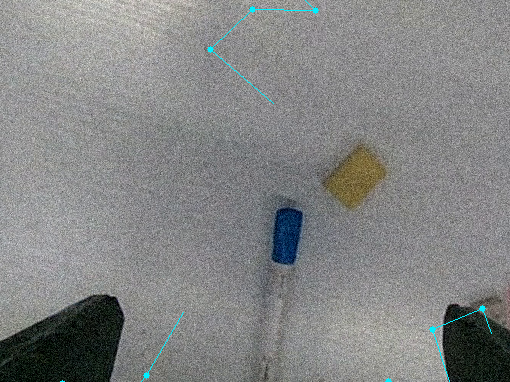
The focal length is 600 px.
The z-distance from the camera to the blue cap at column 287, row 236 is 35 cm.
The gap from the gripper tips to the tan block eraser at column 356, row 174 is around 21 cm.
